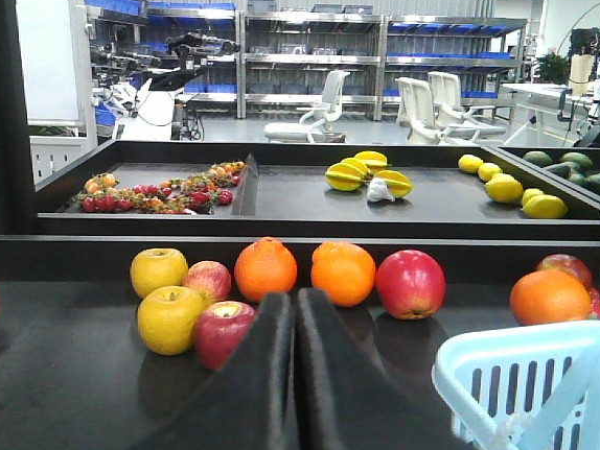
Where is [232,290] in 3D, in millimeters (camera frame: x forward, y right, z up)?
(786, -102, -100)

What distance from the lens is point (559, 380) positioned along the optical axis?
0.426 m

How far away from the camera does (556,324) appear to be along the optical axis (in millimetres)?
422

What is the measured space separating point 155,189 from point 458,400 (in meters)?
0.968

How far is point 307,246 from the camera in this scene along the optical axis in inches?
31.72

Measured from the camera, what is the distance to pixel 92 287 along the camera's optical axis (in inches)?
30.89

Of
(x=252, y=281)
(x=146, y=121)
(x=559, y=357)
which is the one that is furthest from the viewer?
(x=146, y=121)

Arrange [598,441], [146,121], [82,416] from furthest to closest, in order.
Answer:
[146,121], [82,416], [598,441]

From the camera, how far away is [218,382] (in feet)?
0.265

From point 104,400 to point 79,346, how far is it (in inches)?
4.65

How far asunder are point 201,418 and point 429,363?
600 millimetres

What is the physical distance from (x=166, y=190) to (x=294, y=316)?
3.729ft

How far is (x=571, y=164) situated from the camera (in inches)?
57.01

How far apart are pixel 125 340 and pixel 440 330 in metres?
0.406

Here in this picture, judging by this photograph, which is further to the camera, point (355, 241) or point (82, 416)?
point (355, 241)

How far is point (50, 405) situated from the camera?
0.530 metres

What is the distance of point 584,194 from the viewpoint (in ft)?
3.606

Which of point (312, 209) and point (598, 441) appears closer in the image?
point (598, 441)

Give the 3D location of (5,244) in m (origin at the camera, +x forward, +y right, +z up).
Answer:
(0.776, -0.440, -0.029)

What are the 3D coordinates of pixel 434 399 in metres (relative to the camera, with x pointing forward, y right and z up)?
(0.569, 0.143, -0.186)

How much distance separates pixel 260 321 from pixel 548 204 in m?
1.136

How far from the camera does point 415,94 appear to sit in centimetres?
291.1
